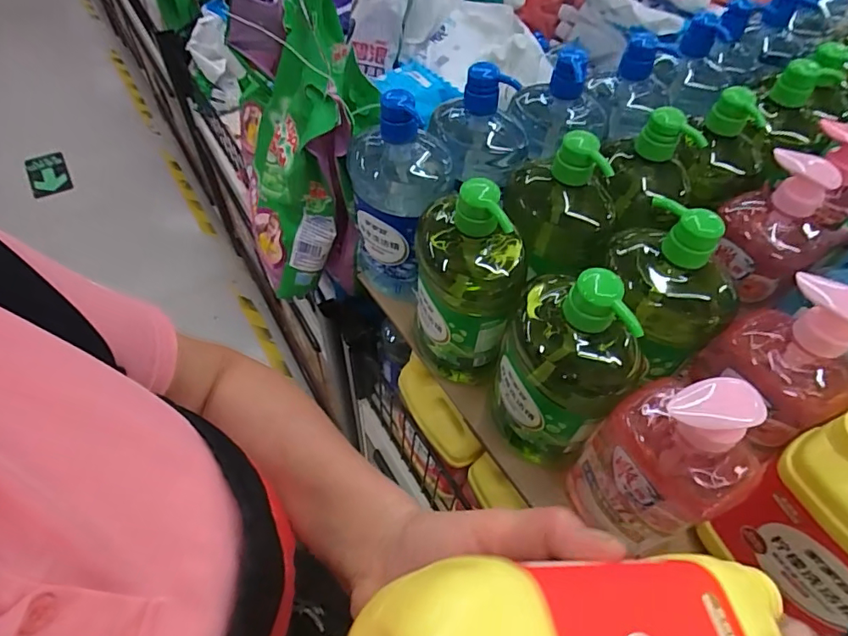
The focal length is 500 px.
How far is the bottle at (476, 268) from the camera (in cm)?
49.2
